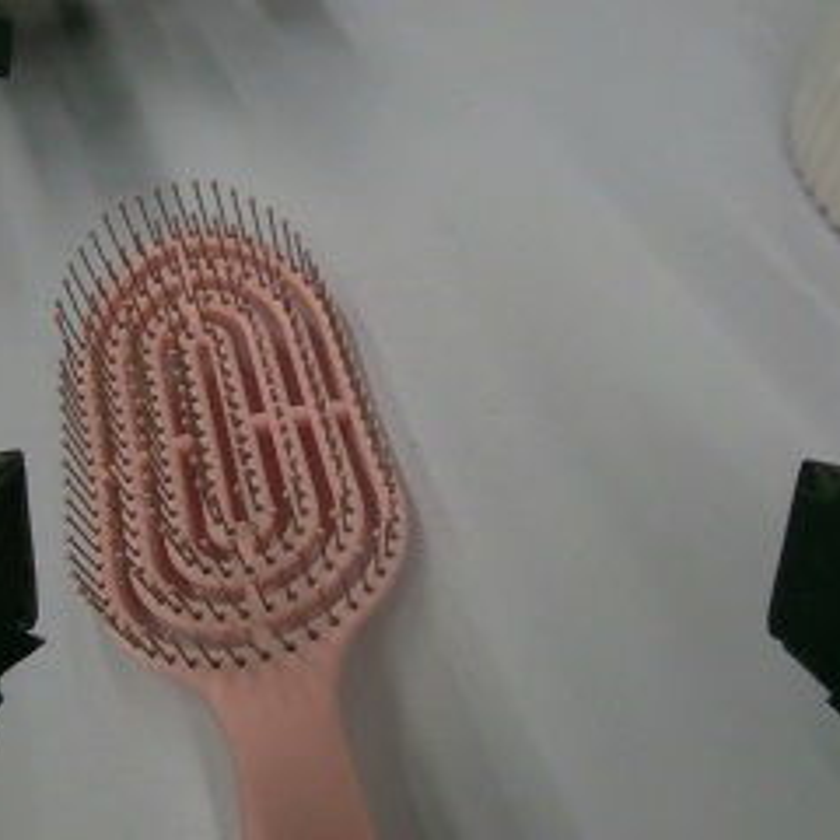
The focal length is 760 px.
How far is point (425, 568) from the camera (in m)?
0.170
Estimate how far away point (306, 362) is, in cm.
19.0
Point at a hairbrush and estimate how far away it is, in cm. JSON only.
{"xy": [236, 509], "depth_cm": 16.7}
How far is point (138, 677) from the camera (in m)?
0.165
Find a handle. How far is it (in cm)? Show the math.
Position in the image: (302, 803)
Endpoints: (234, 780), (349, 750)
Size in pixels = sqrt((349 - 234)^2 + (780 - 750)^2) = 119 px
Actual size ≈ 2.0 cm
Distance from the camera = focal length * actual size / size in pixels = 760 * 2.0 / 119 = 12.8 cm
